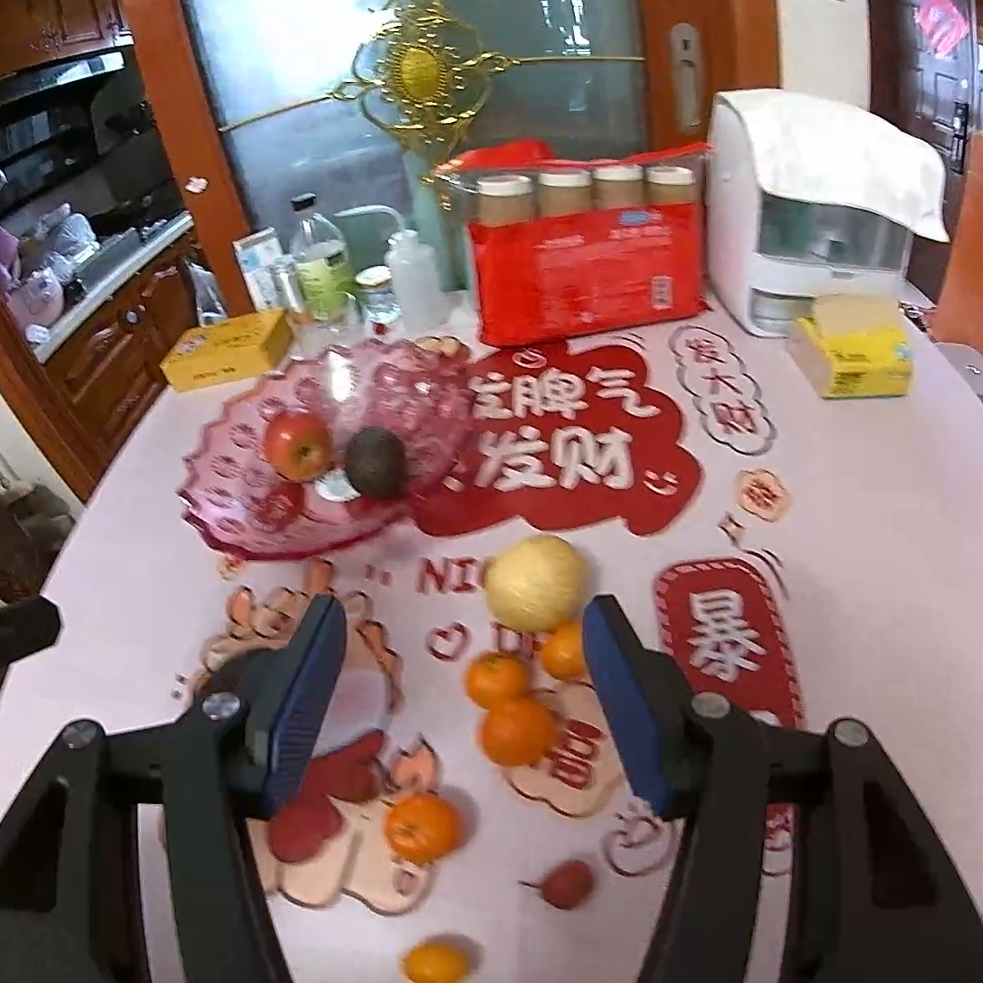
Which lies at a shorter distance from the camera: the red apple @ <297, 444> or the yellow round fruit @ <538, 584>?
The yellow round fruit
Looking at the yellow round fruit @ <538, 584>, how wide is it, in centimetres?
7 centimetres
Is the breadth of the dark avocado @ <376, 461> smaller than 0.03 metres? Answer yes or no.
No
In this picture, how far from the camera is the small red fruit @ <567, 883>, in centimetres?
20 centimetres
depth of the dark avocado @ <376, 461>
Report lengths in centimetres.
41 centimetres
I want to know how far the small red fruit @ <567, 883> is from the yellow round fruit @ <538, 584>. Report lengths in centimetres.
18 centimetres
